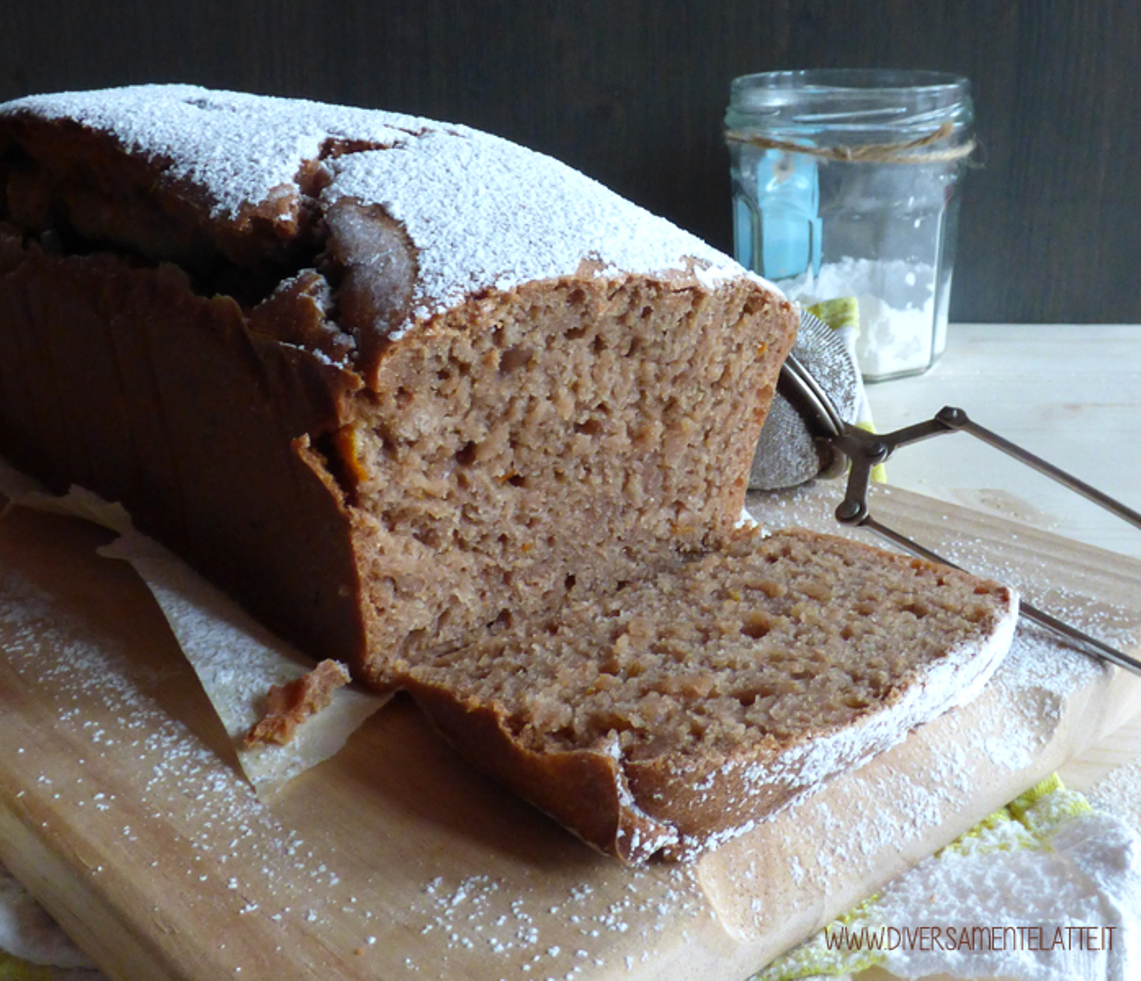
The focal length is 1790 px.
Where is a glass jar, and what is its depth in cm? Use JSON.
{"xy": [854, 197], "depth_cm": 56.7}
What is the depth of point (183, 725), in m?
0.360
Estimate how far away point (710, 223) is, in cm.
65.8
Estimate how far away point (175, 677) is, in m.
0.375
